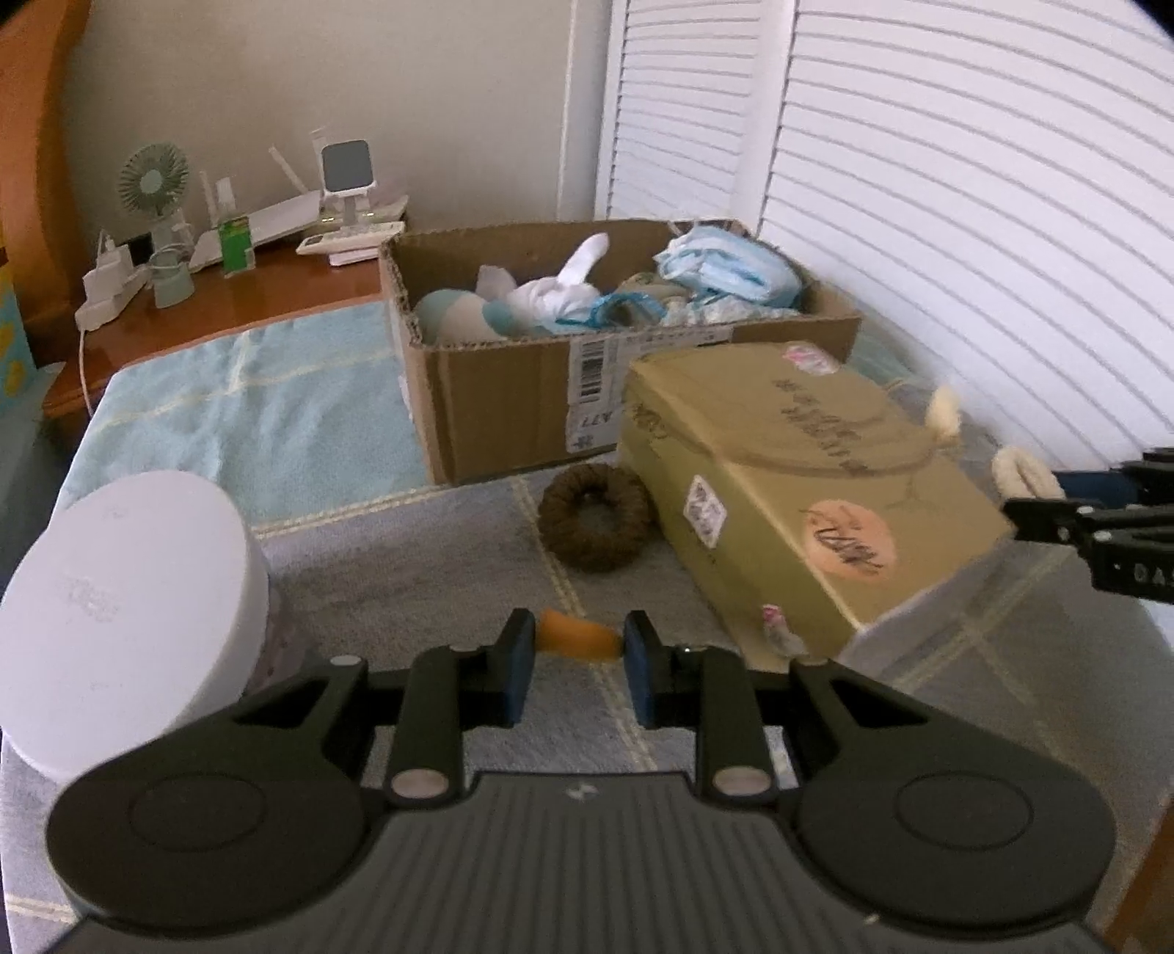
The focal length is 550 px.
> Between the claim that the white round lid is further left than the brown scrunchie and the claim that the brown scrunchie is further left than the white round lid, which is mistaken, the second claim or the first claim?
the second claim
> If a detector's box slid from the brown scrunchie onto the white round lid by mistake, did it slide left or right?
left
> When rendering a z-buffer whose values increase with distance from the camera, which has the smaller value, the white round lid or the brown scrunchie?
the white round lid
